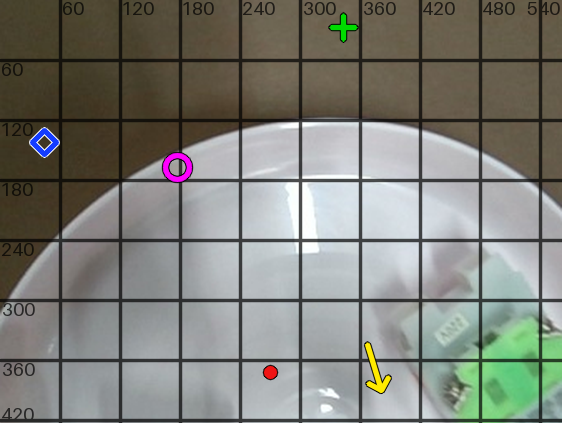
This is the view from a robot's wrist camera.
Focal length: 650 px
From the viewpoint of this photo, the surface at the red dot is 18 cm away.
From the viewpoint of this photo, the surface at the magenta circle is 15 cm away.
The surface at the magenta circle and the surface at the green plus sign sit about 6 cm from each other.
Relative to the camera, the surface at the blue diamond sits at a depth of 16 cm.
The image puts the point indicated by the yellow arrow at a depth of 18 cm.
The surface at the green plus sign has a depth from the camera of 17 cm.
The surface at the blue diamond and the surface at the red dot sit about 8 cm from each other.
